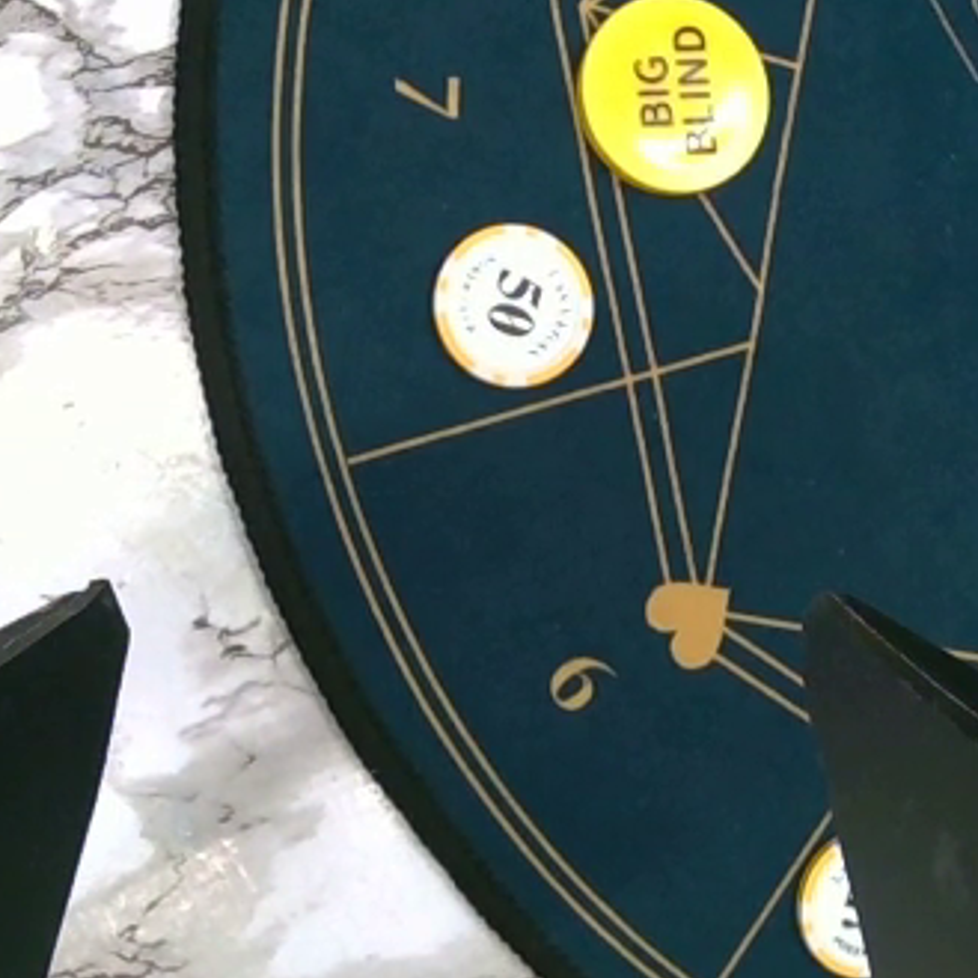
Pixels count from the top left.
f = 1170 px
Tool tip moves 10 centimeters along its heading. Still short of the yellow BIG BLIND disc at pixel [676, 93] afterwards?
Yes.
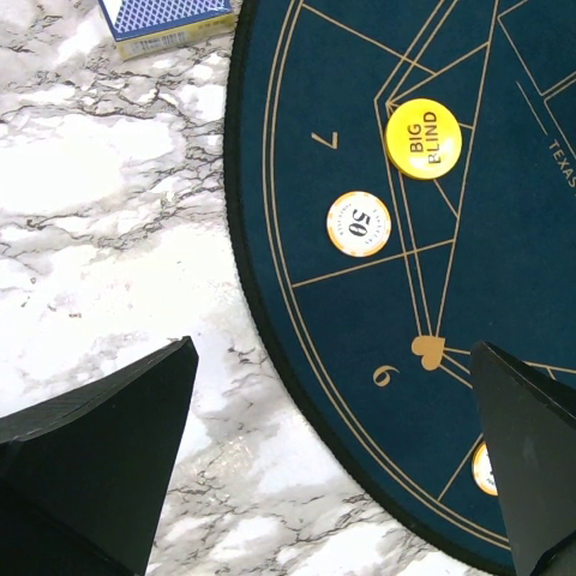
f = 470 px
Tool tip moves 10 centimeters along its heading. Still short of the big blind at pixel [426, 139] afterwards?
Yes.
